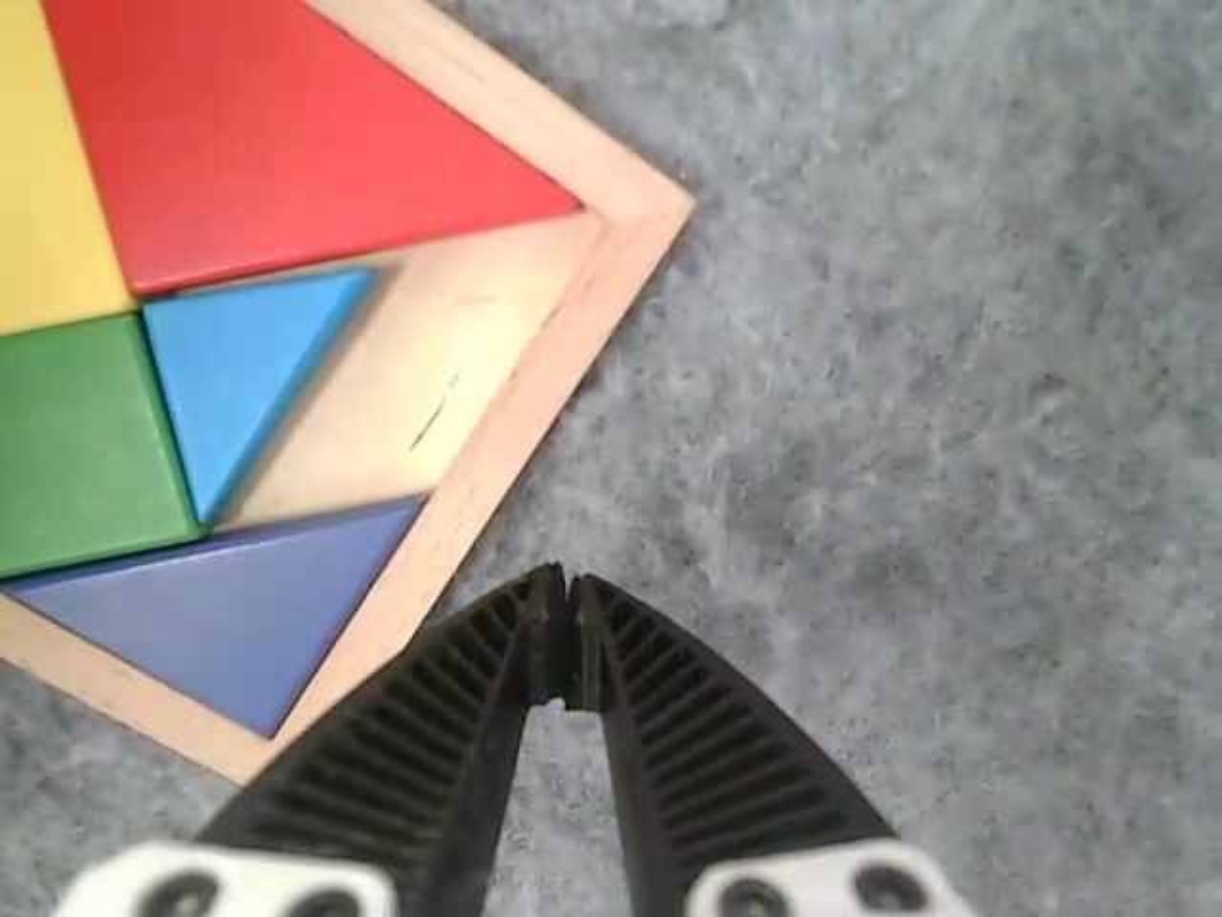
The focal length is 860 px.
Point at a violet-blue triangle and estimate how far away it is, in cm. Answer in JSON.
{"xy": [230, 612], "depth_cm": 14.0}
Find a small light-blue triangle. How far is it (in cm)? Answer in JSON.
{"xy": [239, 375], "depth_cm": 13.3}
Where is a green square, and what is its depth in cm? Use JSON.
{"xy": [75, 440], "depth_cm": 13.3}
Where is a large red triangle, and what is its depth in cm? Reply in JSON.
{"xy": [287, 132], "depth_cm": 12.5}
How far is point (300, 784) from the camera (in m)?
0.09
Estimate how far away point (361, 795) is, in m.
0.09
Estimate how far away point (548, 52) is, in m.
0.13
